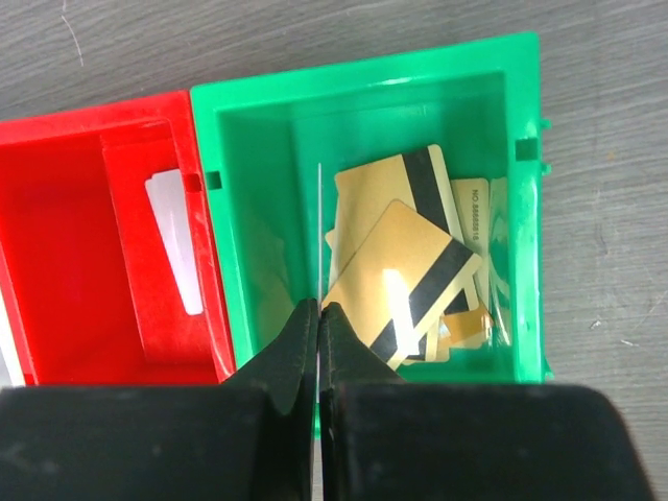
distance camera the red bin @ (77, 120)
About 18.1 cm.
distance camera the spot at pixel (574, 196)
About 21.4 cm.
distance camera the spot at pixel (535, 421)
About 3.3 cm.
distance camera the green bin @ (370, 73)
About 15.0 cm.
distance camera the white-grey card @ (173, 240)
About 26.8 cm.
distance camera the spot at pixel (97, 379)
About 25.6 cm.
